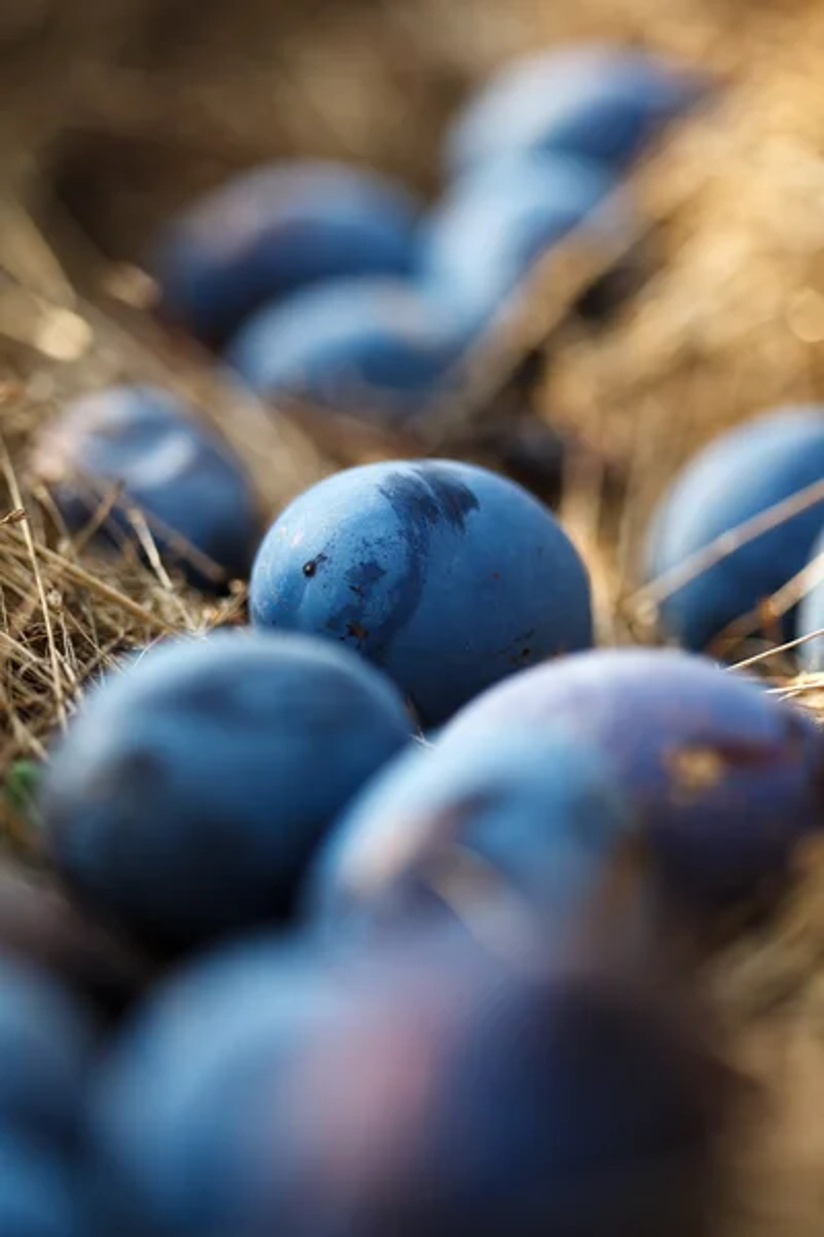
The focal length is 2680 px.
Prompt: Say the depth of the spot at pixel [507, 1062].
Response: 0.231m

Prompt: Is the distance from the camera to the spot at pixel [281, 885] smaller than the distance from the camera to the spot at pixel [443, 541]? Return a boolean.
Response: true

Prompt: Tell me if the blue plum located at [215, 778] is nearer to the camera than 0.1m. Return a boolean.
Response: false

Prompt: what is distance of the spot at pixel [95, 807] to the camera
Response: 0.281m

